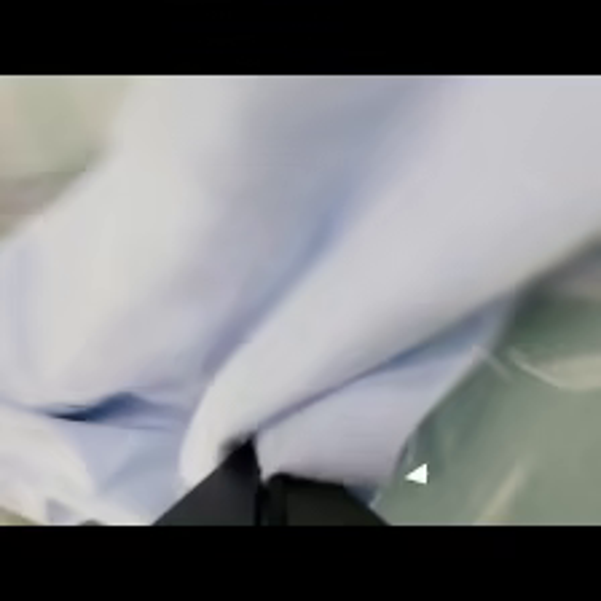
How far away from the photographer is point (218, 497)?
14.2 cm

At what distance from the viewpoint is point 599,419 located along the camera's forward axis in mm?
158
